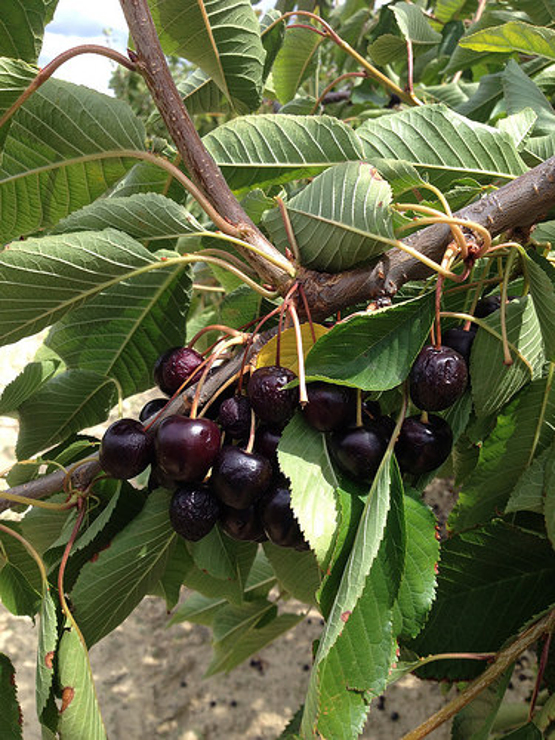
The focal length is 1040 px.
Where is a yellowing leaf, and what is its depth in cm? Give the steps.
Position in the image: (289, 347)
Edge pixels: (256, 366), (326, 327)
Apparent span = √((326 − 256)² + (366 − 327)²) = 80 px
True span ≈ 3.1 cm
Depth = focal length × true span / apparent span = 1040 × 3.1 / 80 = 40.3 cm
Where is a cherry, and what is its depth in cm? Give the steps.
Position in the image: (281, 518)
Edge pixels: (271, 489), (295, 548)
Apparent span = √((295 − 271)² + (548 − 489)²) = 64 px
True span ≈ 2.4 cm
Depth = focal length × true span / apparent span = 1040 × 2.4 / 64 = 39.0 cm
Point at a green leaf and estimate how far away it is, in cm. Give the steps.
Position in the image: (441, 145)
Edge pixels: (357, 129), (523, 162)
Apparent span = √((523 − 357)² + (162 − 129)²) = 169 px
True span ≈ 7.2 cm
Depth = focal length × true span / apparent span = 1040 × 7.2 / 169 = 44.3 cm
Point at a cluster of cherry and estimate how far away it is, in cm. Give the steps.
Position in the image: (255, 452)
Edge pixels: (107, 472), (462, 392)
Apparent span = √((462 − 107)² + (472 − 392)²) = 364 px
True span ≈ 13.5 cm
Depth = focal length × true span / apparent span = 1040 × 13.5 / 364 = 38.6 cm
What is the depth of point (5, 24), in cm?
42.6
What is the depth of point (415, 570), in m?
0.380
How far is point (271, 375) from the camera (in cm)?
37.8
